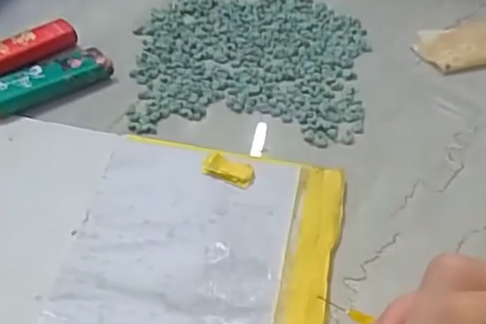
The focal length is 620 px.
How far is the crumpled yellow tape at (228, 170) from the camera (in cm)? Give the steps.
Opposite edges: (203, 160), (254, 179)
Physical span ≈ 2.6 cm
Span in the image = √((254 − 203)² + (179 − 160)²) = 54 px
Depth = focal length × physical span / span in the image = 620 × 2.6 / 54 = 29.9 cm
